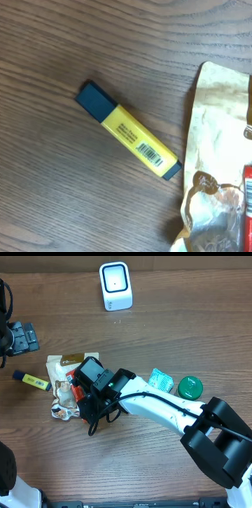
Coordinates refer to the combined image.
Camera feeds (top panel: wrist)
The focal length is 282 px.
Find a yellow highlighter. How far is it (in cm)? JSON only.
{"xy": [127, 131], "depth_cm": 25.4}
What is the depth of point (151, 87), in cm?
26.3
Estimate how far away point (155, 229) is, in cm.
28.2
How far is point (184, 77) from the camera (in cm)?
25.9
